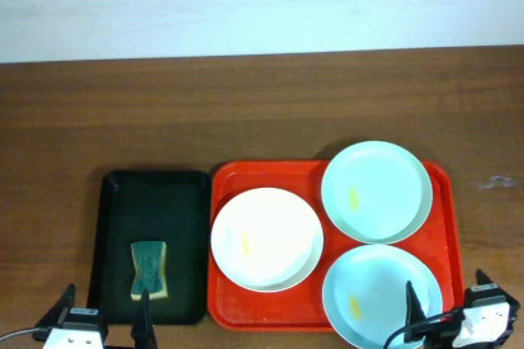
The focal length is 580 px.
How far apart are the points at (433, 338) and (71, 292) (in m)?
0.467
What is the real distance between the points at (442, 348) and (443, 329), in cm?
3.1
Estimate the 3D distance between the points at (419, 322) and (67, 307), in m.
0.453
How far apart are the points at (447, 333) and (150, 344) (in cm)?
36.6
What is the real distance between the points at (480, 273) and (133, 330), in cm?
46.1
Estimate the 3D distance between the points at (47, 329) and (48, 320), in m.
0.014
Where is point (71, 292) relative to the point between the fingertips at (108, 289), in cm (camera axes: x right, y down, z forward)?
-4.9, 0.3, 0.0
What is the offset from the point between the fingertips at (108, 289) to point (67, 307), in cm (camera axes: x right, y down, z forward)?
-5.3, 2.3, -0.2
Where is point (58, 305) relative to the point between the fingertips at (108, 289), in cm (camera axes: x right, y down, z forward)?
-5.5, 1.6, -2.9
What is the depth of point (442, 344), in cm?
71.9
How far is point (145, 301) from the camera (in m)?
0.745
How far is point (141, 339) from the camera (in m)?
0.703
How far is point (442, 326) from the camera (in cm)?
71.8
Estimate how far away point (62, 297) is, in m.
0.743
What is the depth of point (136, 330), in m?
0.702
